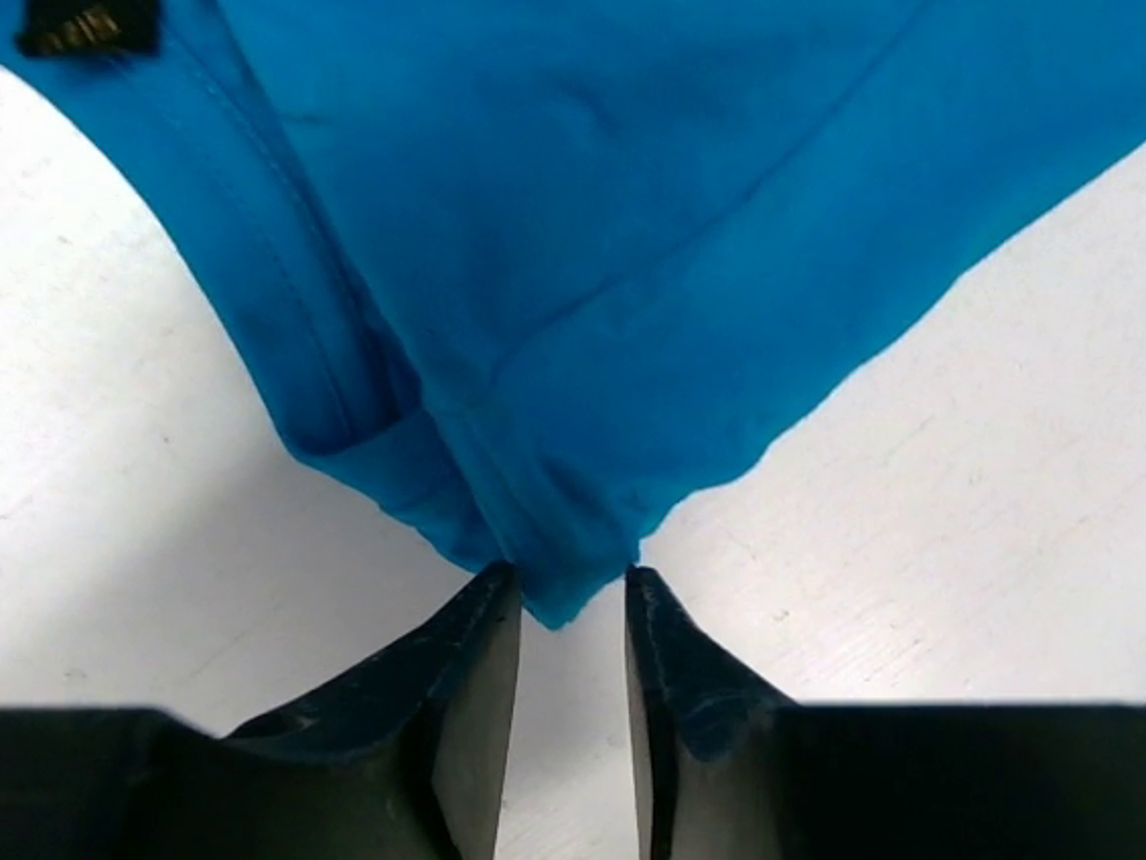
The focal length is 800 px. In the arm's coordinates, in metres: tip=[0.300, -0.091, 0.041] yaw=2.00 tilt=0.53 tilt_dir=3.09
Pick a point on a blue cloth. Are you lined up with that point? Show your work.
Blue cloth: at (530, 258)
Spot straight below the gripper: (557, 555)
Offset right in the picture ≈ -0.002 m
Offset up in the picture ≈ 0.057 m
Picture right, in the arm's axes = (cos(yaw), sin(yaw)) = (cos(2.00), sin(2.00)) = (-0.416, 0.909)
Picture up, in the arm's axes = (-sin(yaw), cos(yaw)) = (-0.909, -0.416)
Move = offset right × picture right + offset up × picture up = -0.002 × (-0.416, 0.909) + 0.057 × (-0.909, -0.416) = (-0.051, -0.026) m
Goal = tip + move = (0.300, -0.091) + (-0.051, -0.026) = (0.249, -0.117) m
Distance to move = √((-0.051)² + (-0.026)²) = 0.057 m
Lined up (within 0.02 m)? 0.057 ≥ 0.02, so no
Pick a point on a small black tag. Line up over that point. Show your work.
Small black tag: at (76, 35)
Spot straight below the gripper: (557, 555)
Offset right in the picture ≈ -0.064 m
Offset up in the picture ≈ 0.090 m
Picture right, in the arm's axes = (cos(yaw), sin(yaw)) = (cos(2.00), sin(2.00)) = (-0.416, 0.909)
Picture up, in the arm's axes = (-sin(yaw), cos(yaw)) = (-0.909, -0.416)
Move = offset right × picture right + offset up × picture up = -0.064 × (-0.416, 0.909) + 0.090 × (-0.909, -0.416) = (-0.055, -0.096) m
Goal = tip + move = (0.300, -0.091) + (-0.055, -0.096) = (0.245, -0.187) m
Distance to move = √((-0.055)² + (-0.096)²) = 0.111 m
Already lined up (within 0.02 m)? 0.111 ≥ 0.02, so no
